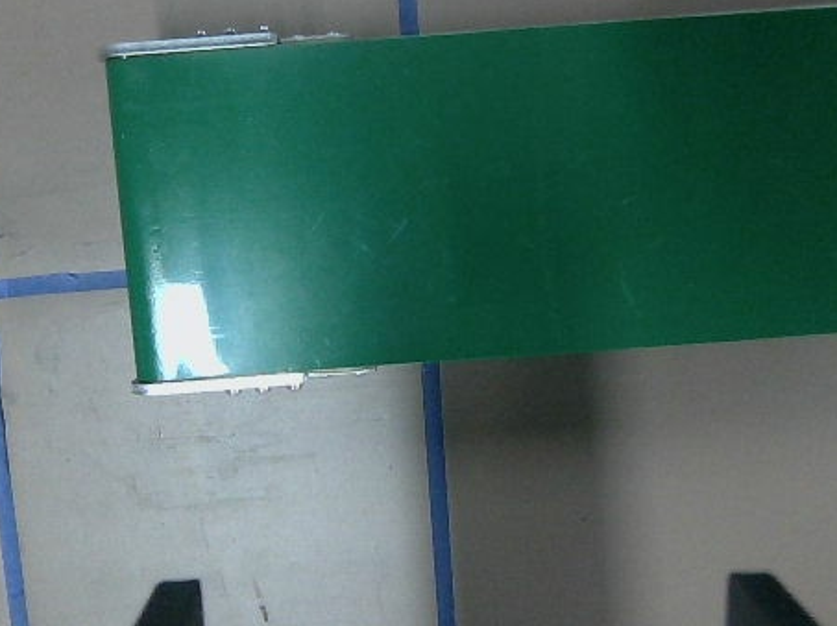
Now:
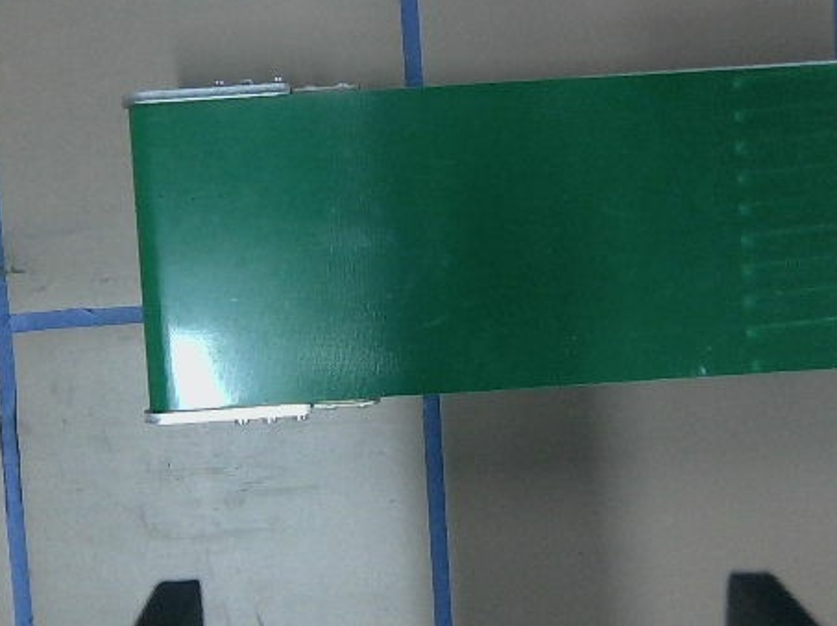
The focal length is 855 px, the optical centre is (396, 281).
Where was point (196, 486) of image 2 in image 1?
[189, 455]
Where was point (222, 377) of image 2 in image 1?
[210, 346]
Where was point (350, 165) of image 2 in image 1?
[342, 120]
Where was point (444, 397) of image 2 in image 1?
[442, 363]
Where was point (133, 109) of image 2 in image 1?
[111, 62]
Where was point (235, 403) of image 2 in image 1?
[224, 373]
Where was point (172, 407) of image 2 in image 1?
[160, 377]
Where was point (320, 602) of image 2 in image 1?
[318, 570]
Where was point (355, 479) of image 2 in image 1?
[352, 445]
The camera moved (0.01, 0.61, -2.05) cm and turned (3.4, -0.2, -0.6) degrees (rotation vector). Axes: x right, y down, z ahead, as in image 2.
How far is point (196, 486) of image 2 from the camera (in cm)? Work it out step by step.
Same point in image 1: (189, 455)
Lens distortion: small
Corrected for the turn = (189, 455) rotated by (-3.4, 0.2, 0.6) degrees = (187, 506)
Disparity in y = 506 - 486 = 20 px
Pixels from centre = 506 - 281 = 225 px
Depth = (focal length * move down - pixels from centre * move ahead) / disparity = (855 * 0.61 - 225 * (-2.05)) / 20 = (521.55 - (-461.25)) / 20 = 982.8 / 20 = 49.1 cm
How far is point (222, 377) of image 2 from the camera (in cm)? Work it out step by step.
Same point in image 1: (210, 346)
Lens distortion: small
Corrected for the turn = (210, 346) rotated by (-3.4, 0.2, 0.6) degrees = (211, 395)
Disparity in y = 395 - 377 = 18 px
Pixels from centre = 395 - 281 = 114 px
Depth = (focal length * move down - pixels from centre * move ahead) / disparity = (855 * 0.61 - 114 * (-2.05)) / 18 = (521.55 - (-233.7)) / 18 = 755.25 / 18 = 42.0 cm
